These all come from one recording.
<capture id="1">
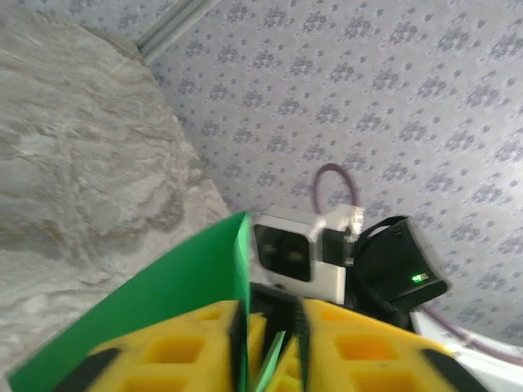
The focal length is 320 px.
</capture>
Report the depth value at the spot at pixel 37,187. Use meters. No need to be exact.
0.39

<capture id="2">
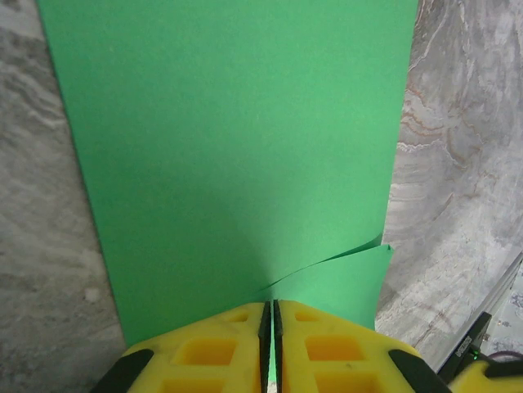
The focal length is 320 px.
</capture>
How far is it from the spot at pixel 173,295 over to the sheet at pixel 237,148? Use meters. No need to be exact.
0.03

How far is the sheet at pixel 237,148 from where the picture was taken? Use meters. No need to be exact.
0.07

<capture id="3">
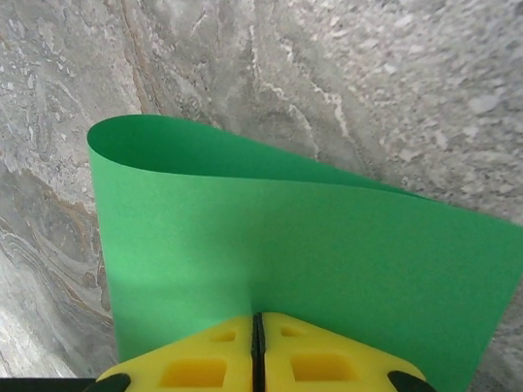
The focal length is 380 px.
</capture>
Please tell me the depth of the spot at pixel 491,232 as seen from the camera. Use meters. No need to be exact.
0.06

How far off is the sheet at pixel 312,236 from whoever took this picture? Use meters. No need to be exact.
0.08

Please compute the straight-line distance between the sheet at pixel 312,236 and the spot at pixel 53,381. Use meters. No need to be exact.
0.11

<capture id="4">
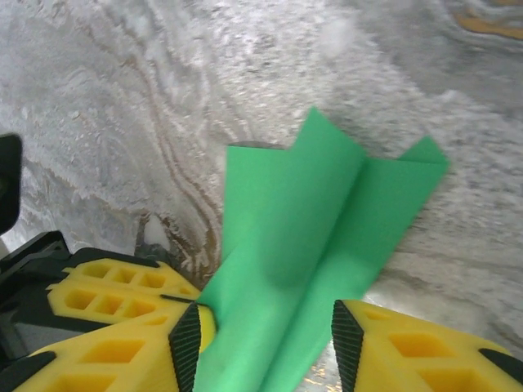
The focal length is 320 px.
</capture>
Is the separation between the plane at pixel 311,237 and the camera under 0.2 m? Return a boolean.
True

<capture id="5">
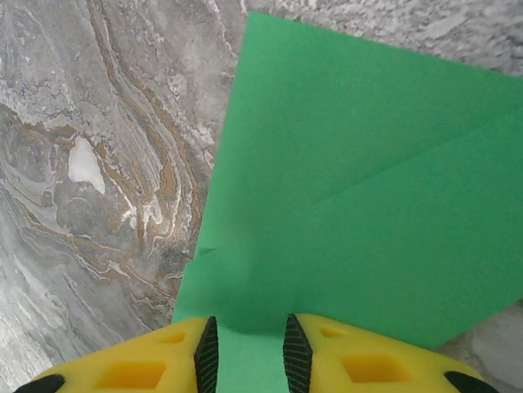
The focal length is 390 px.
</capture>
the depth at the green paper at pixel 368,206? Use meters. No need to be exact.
0.08

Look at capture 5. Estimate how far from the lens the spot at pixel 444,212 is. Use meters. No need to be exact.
0.07

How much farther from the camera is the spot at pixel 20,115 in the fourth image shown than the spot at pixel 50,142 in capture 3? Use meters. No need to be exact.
0.13

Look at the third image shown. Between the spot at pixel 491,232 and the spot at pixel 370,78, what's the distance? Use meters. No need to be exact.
0.03

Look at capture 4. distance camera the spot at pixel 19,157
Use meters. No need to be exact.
0.13

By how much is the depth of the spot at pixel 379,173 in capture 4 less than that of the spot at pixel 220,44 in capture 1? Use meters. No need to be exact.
0.63

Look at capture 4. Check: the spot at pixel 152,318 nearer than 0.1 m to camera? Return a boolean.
True

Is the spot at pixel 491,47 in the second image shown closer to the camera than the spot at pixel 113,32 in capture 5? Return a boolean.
False

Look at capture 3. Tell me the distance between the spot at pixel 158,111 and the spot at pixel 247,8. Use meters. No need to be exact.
0.04

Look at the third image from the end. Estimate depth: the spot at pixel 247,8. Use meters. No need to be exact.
0.08

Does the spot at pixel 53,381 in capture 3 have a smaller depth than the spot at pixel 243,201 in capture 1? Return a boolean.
True

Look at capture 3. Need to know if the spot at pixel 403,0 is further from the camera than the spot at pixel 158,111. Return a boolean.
False

